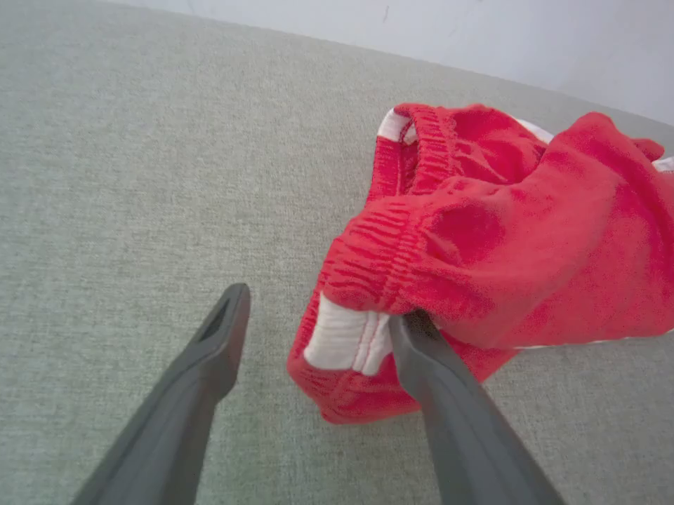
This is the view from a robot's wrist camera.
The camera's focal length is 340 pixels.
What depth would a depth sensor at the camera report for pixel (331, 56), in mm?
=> 312
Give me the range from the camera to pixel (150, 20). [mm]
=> 284
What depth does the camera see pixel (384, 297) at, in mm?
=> 91
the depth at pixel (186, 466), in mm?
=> 59
